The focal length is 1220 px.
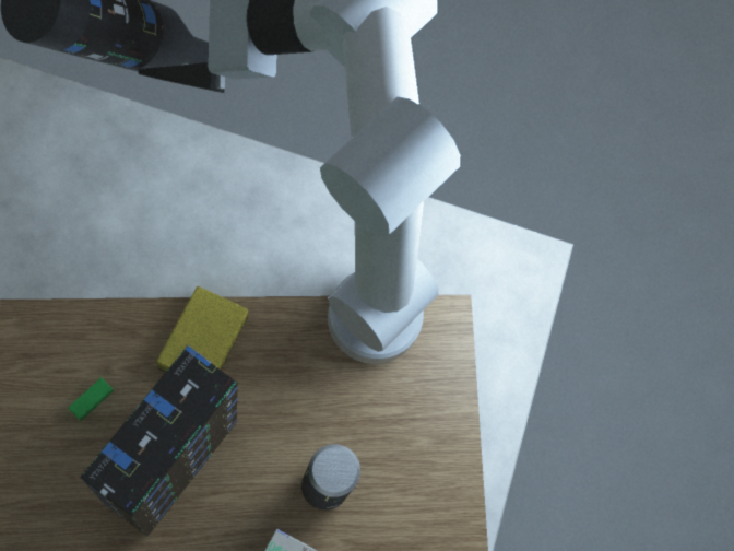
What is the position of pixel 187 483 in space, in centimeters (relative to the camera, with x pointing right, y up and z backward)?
(-19.4, -22.5, -132.9)

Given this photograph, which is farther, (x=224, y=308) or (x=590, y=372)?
(x=590, y=372)

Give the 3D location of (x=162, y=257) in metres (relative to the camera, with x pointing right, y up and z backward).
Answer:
(-0.236, 0.021, -1.415)

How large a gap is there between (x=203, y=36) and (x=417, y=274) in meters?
1.121

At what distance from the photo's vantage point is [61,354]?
1.370m

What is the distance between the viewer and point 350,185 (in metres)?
1.012

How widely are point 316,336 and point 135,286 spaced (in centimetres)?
21.3

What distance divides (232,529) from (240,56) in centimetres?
51.0

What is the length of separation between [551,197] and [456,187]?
17.9 centimetres

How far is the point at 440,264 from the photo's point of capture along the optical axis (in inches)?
57.04

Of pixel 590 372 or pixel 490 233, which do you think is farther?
pixel 590 372

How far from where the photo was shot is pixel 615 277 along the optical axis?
221.5 centimetres

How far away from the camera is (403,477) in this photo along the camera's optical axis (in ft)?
4.498

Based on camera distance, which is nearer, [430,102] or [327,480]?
[327,480]

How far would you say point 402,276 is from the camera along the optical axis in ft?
3.941

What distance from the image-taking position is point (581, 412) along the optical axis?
2.135m

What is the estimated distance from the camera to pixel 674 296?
7.271 feet
